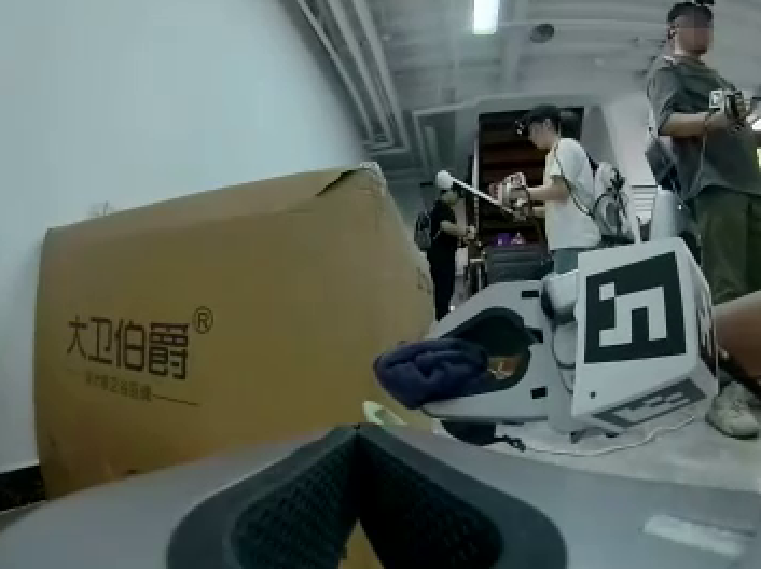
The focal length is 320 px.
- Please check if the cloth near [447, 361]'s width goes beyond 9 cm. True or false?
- false
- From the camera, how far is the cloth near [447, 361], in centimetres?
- 22.4 cm from the camera.
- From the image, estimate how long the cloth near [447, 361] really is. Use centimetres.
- close to 8.4 cm
